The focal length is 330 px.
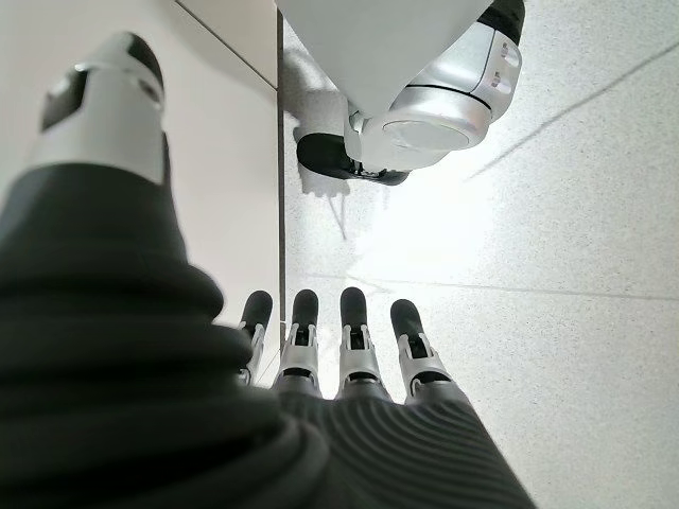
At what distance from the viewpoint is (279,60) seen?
0.522 m

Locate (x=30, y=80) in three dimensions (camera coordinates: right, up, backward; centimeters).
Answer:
(-12.4, 6.8, -14.8)

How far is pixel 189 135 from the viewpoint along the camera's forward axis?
264 mm

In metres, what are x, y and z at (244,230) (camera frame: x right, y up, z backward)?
(-0.081, 0.006, -0.375)

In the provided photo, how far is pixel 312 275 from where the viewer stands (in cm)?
57.7

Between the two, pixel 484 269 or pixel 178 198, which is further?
pixel 484 269

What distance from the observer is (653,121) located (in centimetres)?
48.9

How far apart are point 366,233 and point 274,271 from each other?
0.172 meters

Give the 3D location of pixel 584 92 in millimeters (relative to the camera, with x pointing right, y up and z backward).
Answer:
(388, 208, -495)

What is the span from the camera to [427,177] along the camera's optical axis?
0.533 meters

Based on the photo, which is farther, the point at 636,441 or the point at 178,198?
the point at 636,441

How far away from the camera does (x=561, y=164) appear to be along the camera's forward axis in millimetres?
510

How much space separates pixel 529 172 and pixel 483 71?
373 mm

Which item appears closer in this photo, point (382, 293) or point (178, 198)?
point (178, 198)

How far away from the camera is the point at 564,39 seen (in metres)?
0.490

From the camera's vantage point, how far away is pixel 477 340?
56.1 cm

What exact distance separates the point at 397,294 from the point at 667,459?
50.9 centimetres

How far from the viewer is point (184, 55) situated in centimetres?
25.4

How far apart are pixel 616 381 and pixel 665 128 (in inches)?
15.35

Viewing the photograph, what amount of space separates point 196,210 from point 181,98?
8.6 centimetres

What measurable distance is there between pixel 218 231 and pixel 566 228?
20.39 inches
